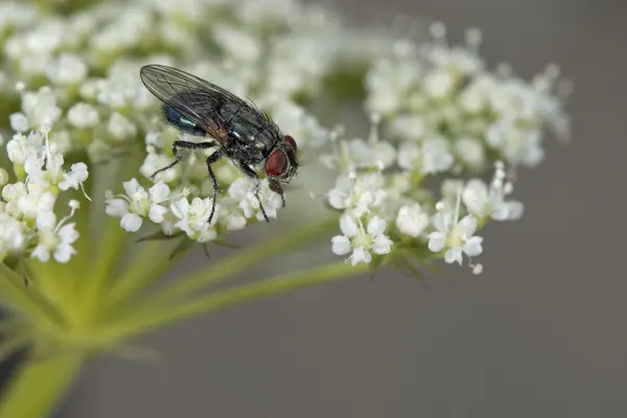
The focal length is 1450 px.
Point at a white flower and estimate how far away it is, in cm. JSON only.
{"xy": [138, 205], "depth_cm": 6.1}
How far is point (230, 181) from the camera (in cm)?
6.3
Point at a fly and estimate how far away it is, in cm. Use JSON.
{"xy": [223, 128], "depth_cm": 6.4}
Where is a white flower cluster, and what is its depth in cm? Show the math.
Location: (439, 146)
Edge pixels: (351, 261), (552, 65)
Span in pixels = sqrt((552 - 351)**2 + (261 - 65)**2) = 281 px
Actual span ~ 1.4 cm
Depth = focal length * actual span / span in pixels = 1450 * 1.4 / 281 = 7.2 cm
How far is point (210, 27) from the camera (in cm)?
7.7
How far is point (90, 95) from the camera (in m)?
0.066
